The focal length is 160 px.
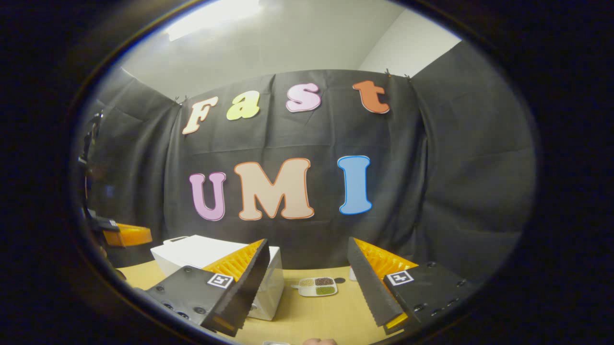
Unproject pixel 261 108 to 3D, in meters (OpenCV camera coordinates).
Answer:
(-0.271, -0.445, 0.784)

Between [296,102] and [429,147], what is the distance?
0.81m

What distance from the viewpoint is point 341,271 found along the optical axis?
2.072ft

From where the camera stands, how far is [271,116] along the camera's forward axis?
2.536ft

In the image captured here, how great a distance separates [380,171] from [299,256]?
63.2 cm

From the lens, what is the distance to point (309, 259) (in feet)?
2.22

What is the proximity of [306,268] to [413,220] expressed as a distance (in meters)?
0.65

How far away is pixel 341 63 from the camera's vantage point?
1.54m

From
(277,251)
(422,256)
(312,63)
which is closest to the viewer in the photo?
(277,251)

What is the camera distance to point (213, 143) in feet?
2.52

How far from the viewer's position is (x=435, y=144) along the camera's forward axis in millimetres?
586

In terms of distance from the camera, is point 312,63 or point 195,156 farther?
point 312,63

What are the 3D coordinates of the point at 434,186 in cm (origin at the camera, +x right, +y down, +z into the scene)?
(64.8, 6.4, 59.1)

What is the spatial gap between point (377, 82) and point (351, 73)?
0.615 feet

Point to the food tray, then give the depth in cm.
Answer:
(316, 286), 50.0 cm

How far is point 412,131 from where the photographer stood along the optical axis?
2.206 ft

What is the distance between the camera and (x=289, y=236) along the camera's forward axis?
2.261 ft
